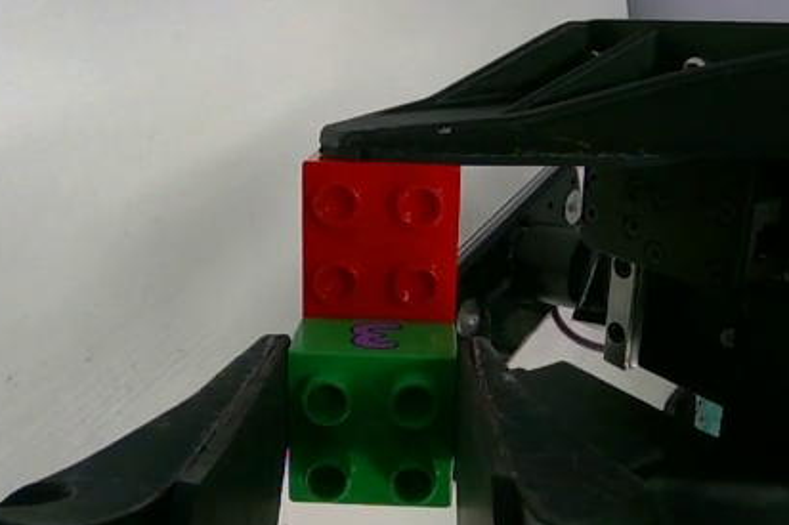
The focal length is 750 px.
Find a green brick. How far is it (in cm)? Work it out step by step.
Location: (371, 382)
Edge pixels: (368, 502), (374, 323)
Size in pixels = sqrt((374 - 368)^2 + (502 - 323)^2) = 179 px
True size ≈ 3.3 cm
Depth = focal length * true size / size in pixels = 750 * 3.3 / 179 = 13.8 cm
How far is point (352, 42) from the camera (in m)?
0.431
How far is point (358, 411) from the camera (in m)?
0.135
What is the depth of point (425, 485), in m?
0.139
